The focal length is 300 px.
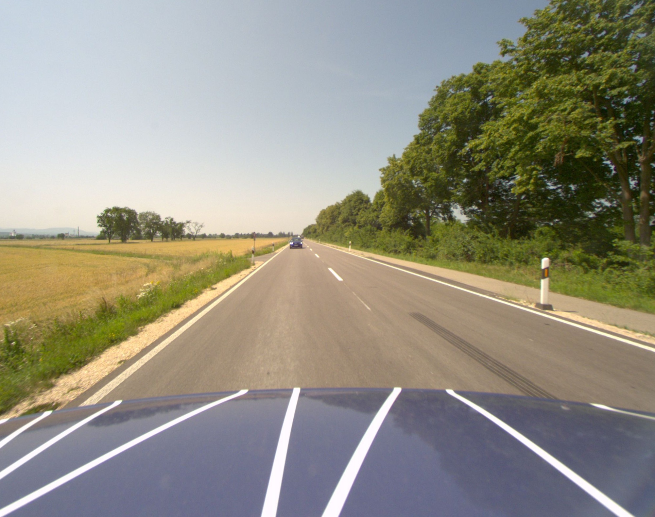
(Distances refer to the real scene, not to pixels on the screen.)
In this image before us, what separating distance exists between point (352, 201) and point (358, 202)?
2.65 meters

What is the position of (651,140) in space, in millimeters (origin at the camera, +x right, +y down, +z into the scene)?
(15607, -5823, 15891)

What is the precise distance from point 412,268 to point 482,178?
10.8m

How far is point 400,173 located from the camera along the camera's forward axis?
33.4 metres

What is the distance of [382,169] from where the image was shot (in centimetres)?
3579

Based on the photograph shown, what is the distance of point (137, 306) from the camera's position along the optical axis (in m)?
7.66

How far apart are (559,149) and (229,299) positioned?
1472 centimetres

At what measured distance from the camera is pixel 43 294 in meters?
11.2

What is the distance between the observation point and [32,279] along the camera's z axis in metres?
15.0

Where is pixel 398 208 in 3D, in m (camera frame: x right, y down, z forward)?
(8.12, -5.95, 35.93)

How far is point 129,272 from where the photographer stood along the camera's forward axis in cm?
1902

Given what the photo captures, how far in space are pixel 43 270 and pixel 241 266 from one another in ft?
52.6

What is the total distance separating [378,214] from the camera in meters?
51.5

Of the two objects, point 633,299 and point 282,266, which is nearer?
point 633,299

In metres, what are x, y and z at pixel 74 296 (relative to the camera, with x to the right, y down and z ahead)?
(-10.31, 1.56, 11.21)

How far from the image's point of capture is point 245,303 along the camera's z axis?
7612 mm

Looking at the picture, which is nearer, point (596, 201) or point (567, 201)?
point (596, 201)

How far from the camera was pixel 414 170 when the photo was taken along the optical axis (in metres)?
23.8

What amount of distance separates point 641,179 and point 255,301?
17.0 metres

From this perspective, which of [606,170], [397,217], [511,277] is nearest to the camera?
[511,277]

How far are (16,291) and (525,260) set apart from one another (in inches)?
892

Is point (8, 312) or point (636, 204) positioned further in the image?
point (636, 204)

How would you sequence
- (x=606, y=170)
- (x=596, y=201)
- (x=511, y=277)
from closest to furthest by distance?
(x=511, y=277)
(x=606, y=170)
(x=596, y=201)
